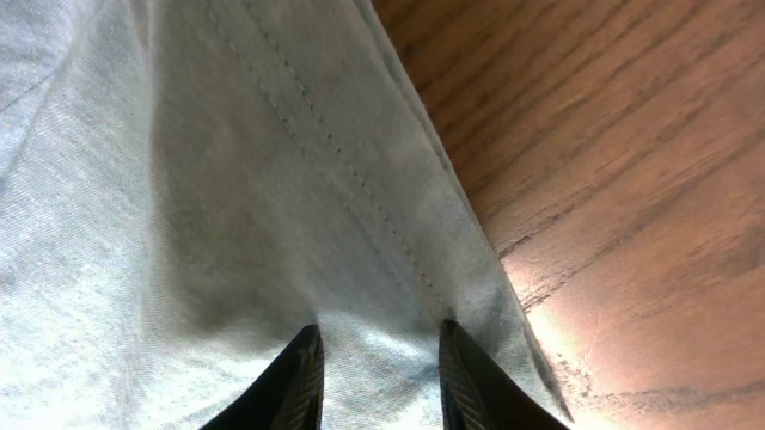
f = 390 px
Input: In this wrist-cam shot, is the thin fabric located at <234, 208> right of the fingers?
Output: No.
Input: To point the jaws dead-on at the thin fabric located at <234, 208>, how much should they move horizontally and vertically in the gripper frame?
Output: Left 33 mm, up 35 mm.
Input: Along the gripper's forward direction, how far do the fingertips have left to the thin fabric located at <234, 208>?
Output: 10 mm.
